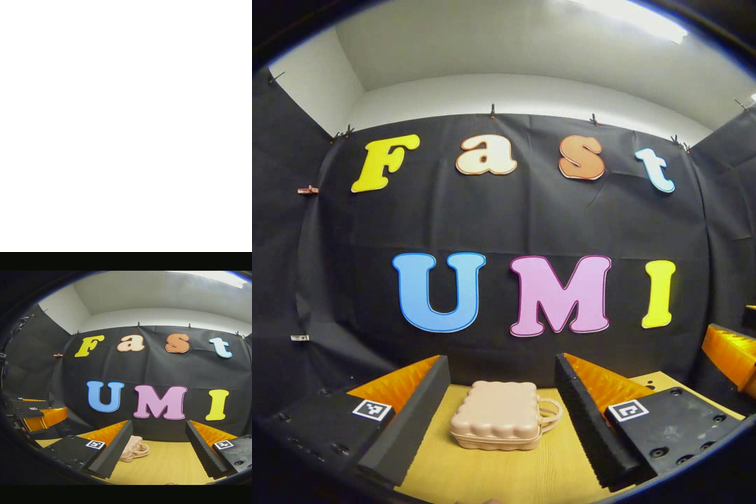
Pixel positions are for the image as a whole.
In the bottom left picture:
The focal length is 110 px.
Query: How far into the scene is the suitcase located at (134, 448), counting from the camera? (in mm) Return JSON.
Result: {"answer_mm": 432}
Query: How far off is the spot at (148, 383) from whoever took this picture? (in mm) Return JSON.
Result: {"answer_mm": 721}
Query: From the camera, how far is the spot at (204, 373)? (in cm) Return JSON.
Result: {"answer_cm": 59.5}
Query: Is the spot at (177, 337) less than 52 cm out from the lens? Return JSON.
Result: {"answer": false}
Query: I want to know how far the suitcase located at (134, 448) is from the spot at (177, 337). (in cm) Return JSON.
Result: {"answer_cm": 93.9}
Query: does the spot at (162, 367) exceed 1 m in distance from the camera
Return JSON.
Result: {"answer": false}
